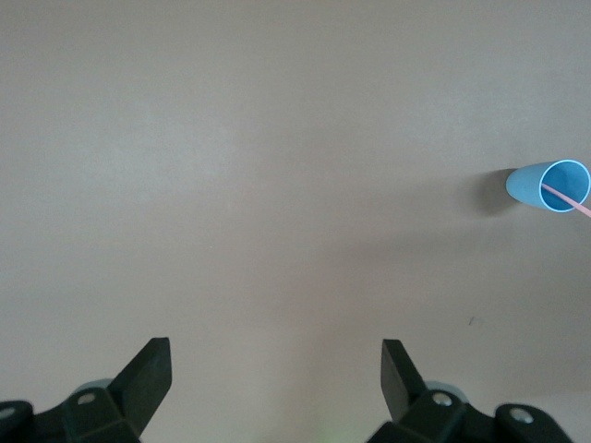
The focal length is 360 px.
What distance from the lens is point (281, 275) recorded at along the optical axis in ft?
2.099

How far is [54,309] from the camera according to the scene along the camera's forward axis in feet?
2.096

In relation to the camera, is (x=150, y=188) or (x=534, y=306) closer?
(x=150, y=188)

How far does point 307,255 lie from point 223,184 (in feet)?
0.628

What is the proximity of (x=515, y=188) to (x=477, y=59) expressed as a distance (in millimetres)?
225

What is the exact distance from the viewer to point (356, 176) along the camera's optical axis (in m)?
0.618

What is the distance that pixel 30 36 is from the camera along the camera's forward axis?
57.3 centimetres

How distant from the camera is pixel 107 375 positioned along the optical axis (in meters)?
0.659

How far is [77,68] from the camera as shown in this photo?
58.2 centimetres

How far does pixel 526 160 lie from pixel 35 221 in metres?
0.863

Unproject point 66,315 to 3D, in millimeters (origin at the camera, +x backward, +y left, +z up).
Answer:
(-641, 420, -162)

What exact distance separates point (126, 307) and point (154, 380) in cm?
57.2

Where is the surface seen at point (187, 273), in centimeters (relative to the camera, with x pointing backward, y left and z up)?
(-63.5, 19.6, -8.6)

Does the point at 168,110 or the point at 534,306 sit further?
the point at 534,306

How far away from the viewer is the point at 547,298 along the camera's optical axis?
0.658 m

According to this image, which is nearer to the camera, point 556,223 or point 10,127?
point 10,127

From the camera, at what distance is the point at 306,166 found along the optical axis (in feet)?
2.013

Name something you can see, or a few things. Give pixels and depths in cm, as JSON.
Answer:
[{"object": "stick", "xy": [569, 200], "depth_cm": 50.9}, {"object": "cup", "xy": [545, 185], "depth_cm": 55.6}]
